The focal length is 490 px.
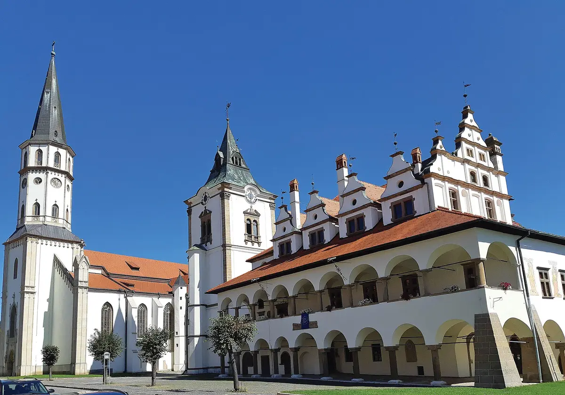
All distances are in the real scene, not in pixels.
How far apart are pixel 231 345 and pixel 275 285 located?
9.53m

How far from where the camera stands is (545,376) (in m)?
22.8

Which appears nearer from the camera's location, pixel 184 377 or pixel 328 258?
pixel 328 258

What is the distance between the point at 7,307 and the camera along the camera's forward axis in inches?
2261

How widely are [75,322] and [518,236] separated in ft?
153

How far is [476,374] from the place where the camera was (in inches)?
856

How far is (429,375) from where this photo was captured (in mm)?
28719

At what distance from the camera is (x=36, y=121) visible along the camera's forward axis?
65688mm

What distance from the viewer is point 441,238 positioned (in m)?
25.1

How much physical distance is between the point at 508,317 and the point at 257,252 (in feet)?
101

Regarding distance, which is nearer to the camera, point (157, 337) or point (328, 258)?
point (328, 258)

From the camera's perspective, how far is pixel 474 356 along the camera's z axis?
2250cm

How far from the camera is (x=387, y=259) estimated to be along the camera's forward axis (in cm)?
2791

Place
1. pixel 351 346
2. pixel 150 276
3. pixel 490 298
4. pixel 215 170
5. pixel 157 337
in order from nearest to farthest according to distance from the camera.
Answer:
pixel 490 298
pixel 351 346
pixel 157 337
pixel 215 170
pixel 150 276

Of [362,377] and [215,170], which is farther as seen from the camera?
[215,170]

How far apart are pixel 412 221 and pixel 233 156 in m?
30.5

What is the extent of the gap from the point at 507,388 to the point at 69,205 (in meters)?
57.8

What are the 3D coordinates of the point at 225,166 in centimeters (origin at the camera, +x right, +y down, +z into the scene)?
(-634, -344, 5459)

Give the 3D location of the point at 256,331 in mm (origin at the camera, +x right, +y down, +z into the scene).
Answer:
(-1530, 7857, 28859)

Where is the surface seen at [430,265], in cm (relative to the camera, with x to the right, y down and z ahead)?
(770, 356, 2570)

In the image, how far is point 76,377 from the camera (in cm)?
4838

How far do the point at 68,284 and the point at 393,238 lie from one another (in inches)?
1689

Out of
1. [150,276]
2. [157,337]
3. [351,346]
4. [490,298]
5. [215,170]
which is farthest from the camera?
[150,276]
